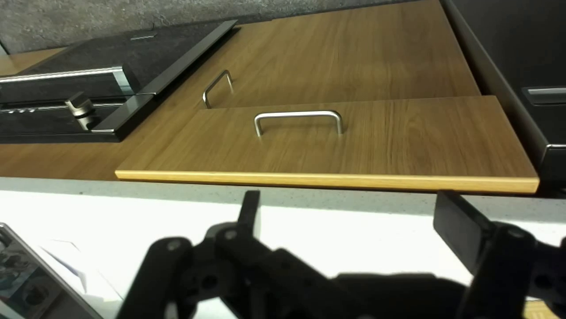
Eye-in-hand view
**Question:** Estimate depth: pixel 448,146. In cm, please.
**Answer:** In this image, the depth of pixel 448,146 is roughly 32.8 cm.

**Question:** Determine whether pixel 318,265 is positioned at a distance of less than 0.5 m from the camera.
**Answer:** yep

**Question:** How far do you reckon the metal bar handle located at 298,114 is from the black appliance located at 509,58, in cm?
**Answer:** Measured point to point, the metal bar handle located at 298,114 and the black appliance located at 509,58 are 29.2 cm apart.

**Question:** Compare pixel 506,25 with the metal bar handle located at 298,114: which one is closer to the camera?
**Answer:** Of the metal bar handle located at 298,114 and pixel 506,25, the one nearer the lens is the metal bar handle located at 298,114.

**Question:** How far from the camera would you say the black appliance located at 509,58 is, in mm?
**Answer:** Along the camera's viewing axis, the black appliance located at 509,58 is 427 mm out.

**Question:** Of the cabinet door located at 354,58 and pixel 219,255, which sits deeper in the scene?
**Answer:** Comparing the cabinet door located at 354,58 with pixel 219,255, the object at greater depth is the cabinet door located at 354,58.

